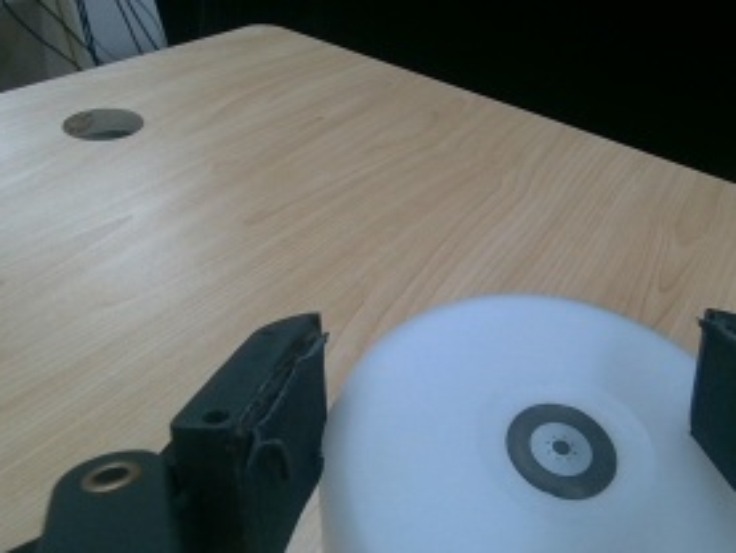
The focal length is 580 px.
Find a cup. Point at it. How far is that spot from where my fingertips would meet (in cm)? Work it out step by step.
Where the fingertips would meet: at (498, 357), depth ~ 11.4 cm
Cup: at (548, 490), depth ~ 9.4 cm
Forward = object depth - fingertip depth = 9.4 - 11.4 = -2.0 cm
Right of the fingertips ~ 0.7 cm
Down from the fingertips ~ 2.0 cm
Straight-line distance = sqrt(forward**2 + right**2 + down**2) = sqrt((-2.0)**2 + 0.7**2 + 2.0**2) = 2.9 cm
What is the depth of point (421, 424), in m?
0.10
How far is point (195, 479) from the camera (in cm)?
6.6
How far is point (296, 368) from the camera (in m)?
0.08
